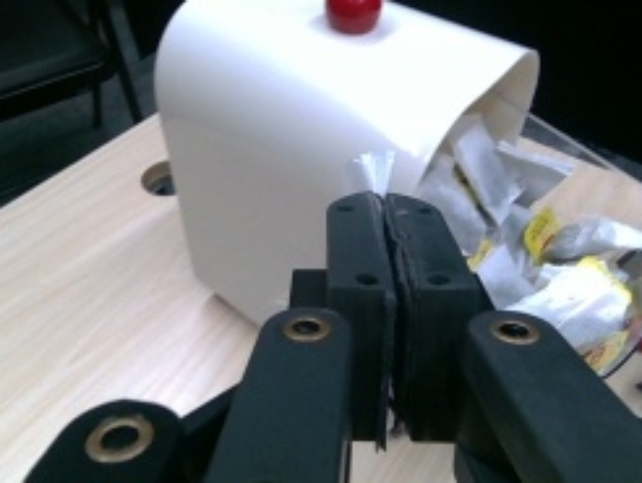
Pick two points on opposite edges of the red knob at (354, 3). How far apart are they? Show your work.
Actual span ≈ 2.3 cm
Edges: (327, 3), (379, 3)
Span in the image = 379 − 327 = 52 px
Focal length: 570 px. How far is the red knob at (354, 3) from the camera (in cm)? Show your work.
Depth = focal length × actual span ÷ span in the image = 570 × 2.3 ÷ 52 = 25.2 cm
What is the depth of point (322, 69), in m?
0.245
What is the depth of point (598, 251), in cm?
27.8
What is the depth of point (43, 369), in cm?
37.1
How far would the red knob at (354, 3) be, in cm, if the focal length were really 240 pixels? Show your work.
Depth = focal length × actual span ÷ span in the image = 240 × 2.3 ÷ 52 = 10.6 cm
